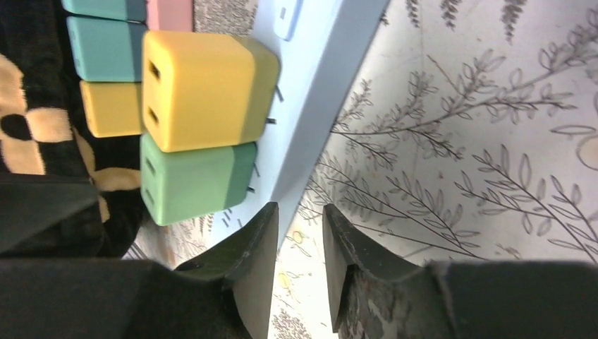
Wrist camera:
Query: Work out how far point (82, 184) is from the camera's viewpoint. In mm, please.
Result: Point (82, 184) sits about 155 mm away.
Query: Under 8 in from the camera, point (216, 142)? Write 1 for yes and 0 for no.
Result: 1
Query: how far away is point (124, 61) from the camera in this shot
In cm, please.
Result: About 21.9 cm.
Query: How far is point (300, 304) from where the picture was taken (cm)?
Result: It's roughly 19.8 cm from the lens.
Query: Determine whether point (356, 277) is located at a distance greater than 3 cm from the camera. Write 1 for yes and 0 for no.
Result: 1
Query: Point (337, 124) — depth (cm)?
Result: Depth: 14.4 cm.
